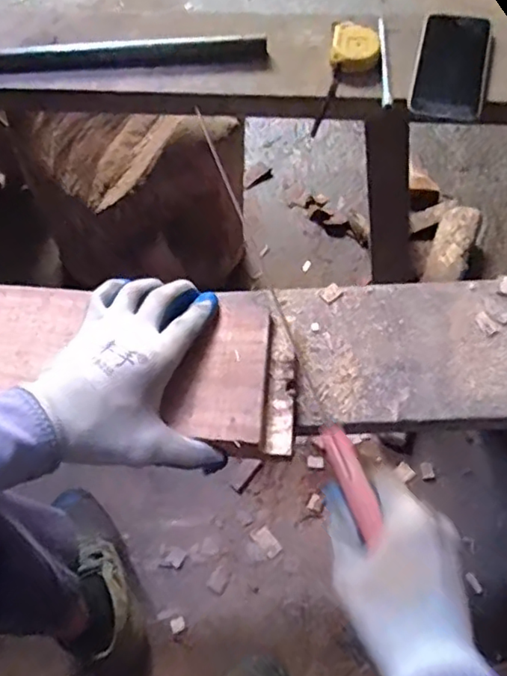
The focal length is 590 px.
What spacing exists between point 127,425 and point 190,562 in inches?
21.02

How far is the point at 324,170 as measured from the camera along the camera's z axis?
125.8 cm

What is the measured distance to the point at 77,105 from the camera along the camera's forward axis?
0.70m

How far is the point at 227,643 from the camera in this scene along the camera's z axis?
819 millimetres

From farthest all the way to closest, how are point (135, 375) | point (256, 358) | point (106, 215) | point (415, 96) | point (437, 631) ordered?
point (106, 215)
point (415, 96)
point (256, 358)
point (135, 375)
point (437, 631)

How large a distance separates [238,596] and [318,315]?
0.52 meters

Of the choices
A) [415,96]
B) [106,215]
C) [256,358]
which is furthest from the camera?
[106,215]

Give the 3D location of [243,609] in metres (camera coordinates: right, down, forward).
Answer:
(-0.014, 0.386, 0.840)

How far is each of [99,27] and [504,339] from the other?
610 millimetres

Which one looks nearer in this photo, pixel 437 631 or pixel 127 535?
pixel 437 631

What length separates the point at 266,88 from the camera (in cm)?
68.3

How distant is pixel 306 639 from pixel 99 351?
59.4 cm

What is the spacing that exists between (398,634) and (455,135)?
1.19 m

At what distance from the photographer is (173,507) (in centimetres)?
90.8

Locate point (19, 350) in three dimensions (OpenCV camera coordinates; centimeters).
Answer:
(-19.0, 1.0, 47.8)

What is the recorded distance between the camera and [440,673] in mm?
323

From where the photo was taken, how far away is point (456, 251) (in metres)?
1.05

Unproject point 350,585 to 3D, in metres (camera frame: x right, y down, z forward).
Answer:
(0.061, 0.155, 0.371)

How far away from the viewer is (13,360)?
1.554ft

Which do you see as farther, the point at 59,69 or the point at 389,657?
the point at 59,69

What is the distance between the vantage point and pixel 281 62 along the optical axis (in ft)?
2.24

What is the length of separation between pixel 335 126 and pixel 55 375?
109.0cm
